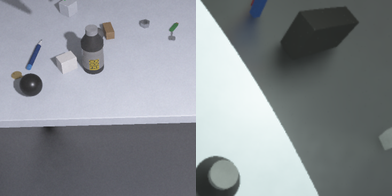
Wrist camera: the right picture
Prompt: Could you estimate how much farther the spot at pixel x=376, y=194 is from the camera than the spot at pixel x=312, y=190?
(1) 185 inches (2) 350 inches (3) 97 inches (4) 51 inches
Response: 4

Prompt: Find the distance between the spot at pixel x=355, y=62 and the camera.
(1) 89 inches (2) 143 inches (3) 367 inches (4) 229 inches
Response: 1

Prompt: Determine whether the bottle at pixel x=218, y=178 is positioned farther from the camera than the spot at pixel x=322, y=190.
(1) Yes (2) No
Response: 2

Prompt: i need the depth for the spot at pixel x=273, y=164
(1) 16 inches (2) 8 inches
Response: 1

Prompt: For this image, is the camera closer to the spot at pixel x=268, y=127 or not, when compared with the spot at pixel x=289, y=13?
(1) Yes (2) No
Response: 1

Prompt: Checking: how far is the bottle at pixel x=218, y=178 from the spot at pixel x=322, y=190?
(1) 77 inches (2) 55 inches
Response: 2

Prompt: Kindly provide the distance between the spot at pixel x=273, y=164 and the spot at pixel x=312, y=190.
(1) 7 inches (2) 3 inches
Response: 2

